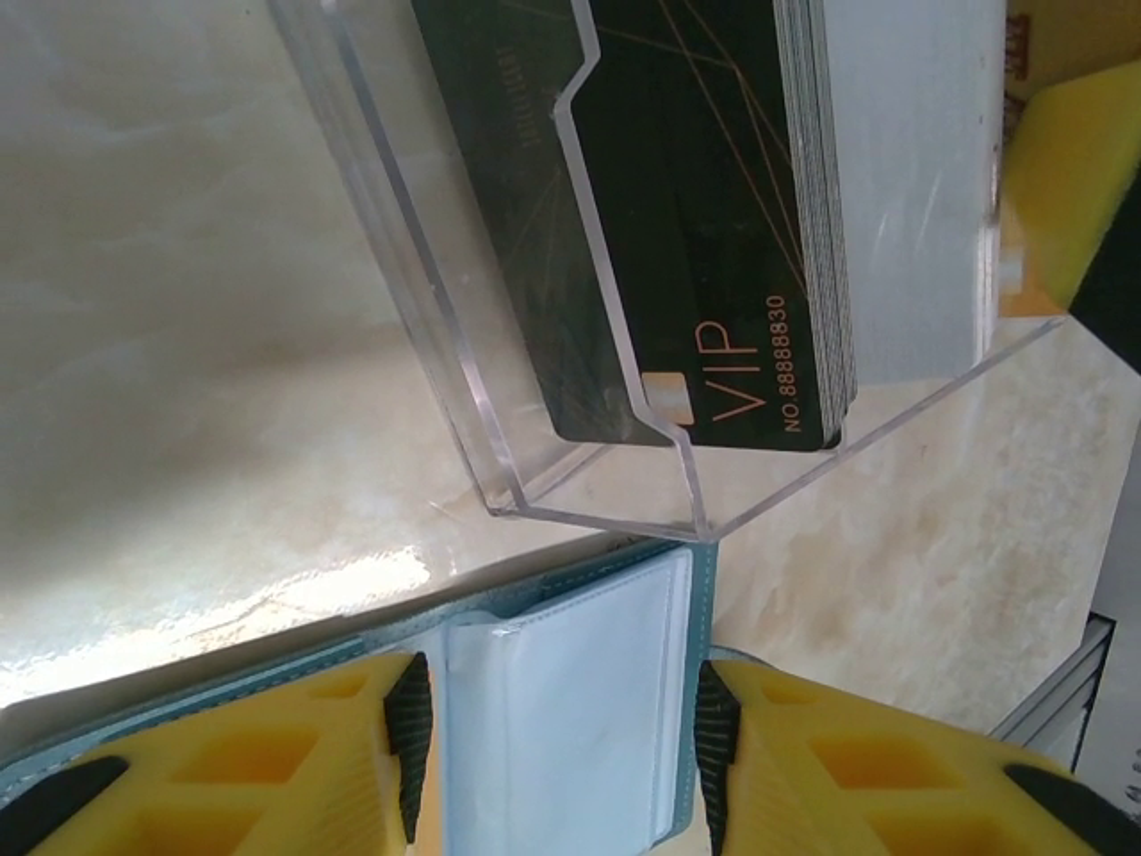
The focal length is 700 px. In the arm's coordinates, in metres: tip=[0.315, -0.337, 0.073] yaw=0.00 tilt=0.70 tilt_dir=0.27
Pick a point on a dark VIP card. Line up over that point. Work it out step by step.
Dark VIP card: at (696, 214)
Spot straight below the gripper: (378, 545)
Offset right in the picture ≈ 0.034 m
Offset up in the picture ≈ 0.061 m
Picture right, in the arm's axes = (cos(yaw), sin(yaw)) = (cos(0.00), sin(0.00)) = (1.000, 0.000)
Picture up, in the arm's axes = (-sin(yaw), cos(yaw)) = (0.000, 1.000)
Move = offset right × picture right + offset up × picture up = 0.034 × (1.000, 0.000) + 0.061 × (0.000, 1.000) = (0.034, 0.061) m
Target = tip + move = (0.315, -0.337) + (0.034, 0.061) = (0.349, -0.276) m
Length of the move = √(0.034² + 0.061²) = 0.070 m
Lined up before moving (within 0.02 m)? 0.070 ≥ 0.02, so no
